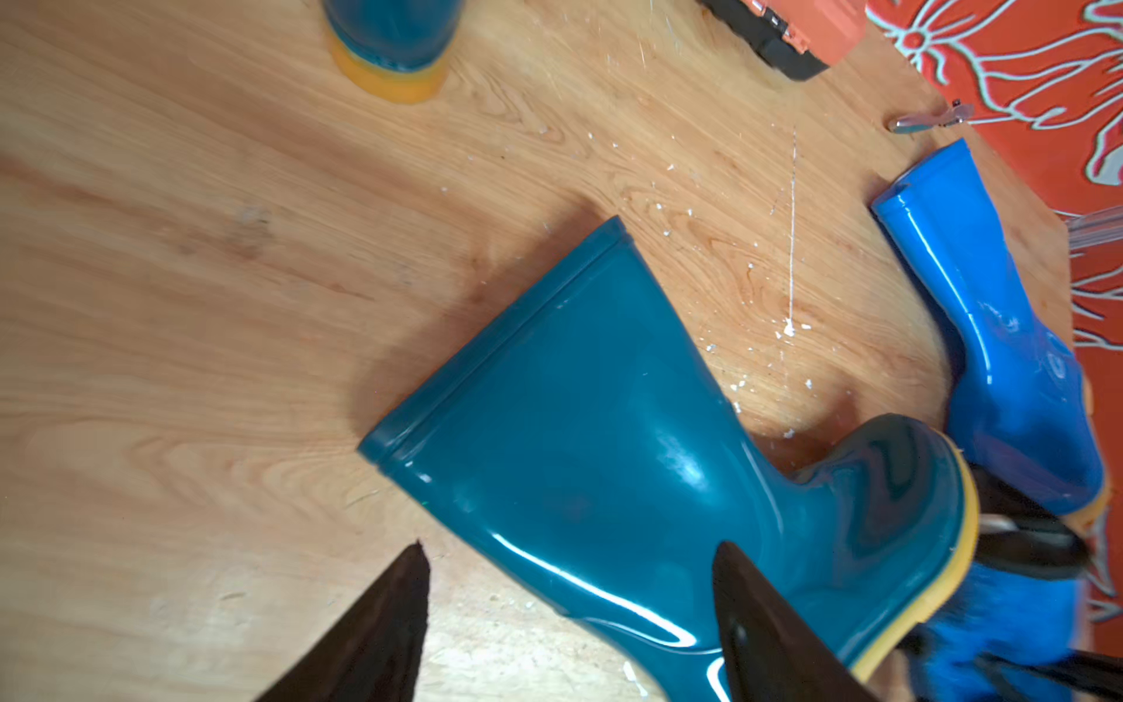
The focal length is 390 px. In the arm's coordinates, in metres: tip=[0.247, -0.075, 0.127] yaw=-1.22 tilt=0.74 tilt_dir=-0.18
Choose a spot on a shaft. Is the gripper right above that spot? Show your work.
Shaft: at (607, 426)
Spot straight below the gripper: (485, 491)
Error right in the picture ~ 0.057 m
Error up in the picture ~ 0.025 m
Picture right, in the arm's axes = (cos(yaw), sin(yaw)) = (cos(-1.22), sin(-1.22)) = (0.344, -0.939)
Picture up, in the arm's axes = (-sin(yaw), cos(yaw)) = (0.939, 0.344)
Move = error right * picture right + error up * picture up = 0.057 * (0.344, -0.939) + 0.025 * (0.939, 0.344) = (0.043, -0.045) m
Goal = tip + move = (0.247, -0.075) + (0.043, -0.045) = (0.290, -0.120) m
Length of the move = sqrt(0.043**2 + (-0.045)**2) = 0.062 m
Lined up (within 0.02 m)? 0.062 >= 0.02, so no
